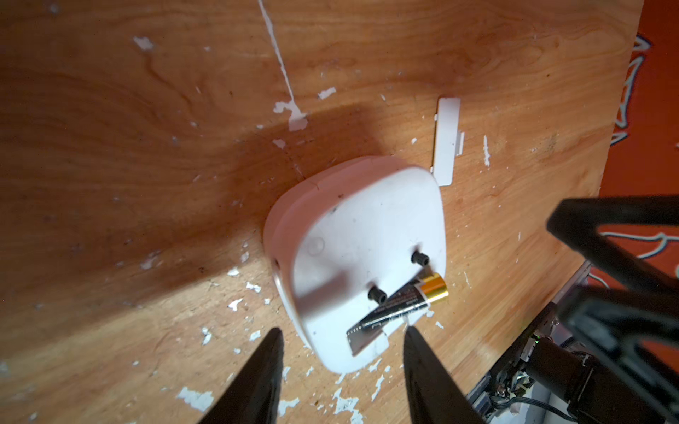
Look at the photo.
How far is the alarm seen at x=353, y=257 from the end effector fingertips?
31 mm

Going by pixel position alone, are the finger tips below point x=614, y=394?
no

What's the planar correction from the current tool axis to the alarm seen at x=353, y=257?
4 mm to the right and 27 mm up

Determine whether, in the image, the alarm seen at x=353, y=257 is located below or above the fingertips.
above

